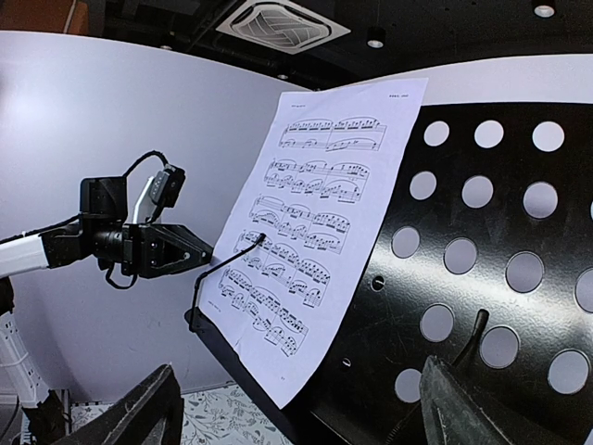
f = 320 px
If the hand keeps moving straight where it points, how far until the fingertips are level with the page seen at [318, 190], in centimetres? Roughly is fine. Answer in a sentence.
The page seen at [318, 190] lies ahead of the gripper tips, along the gripper axis, by 22 cm.
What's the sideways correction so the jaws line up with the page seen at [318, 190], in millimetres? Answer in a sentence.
Centering the tool tip on the page seen at [318, 190] calls for a sideways translation of 19 mm to the right.
